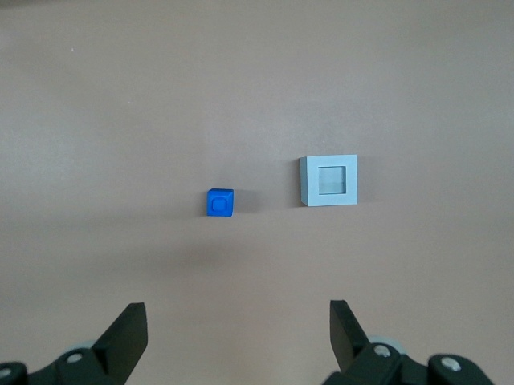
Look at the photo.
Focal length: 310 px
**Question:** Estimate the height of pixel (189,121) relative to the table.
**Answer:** It's 0.0 inches up.

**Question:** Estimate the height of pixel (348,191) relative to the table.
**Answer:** Its height is 3.0 inches.

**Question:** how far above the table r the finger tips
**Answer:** The tips are 19.0 inches up.

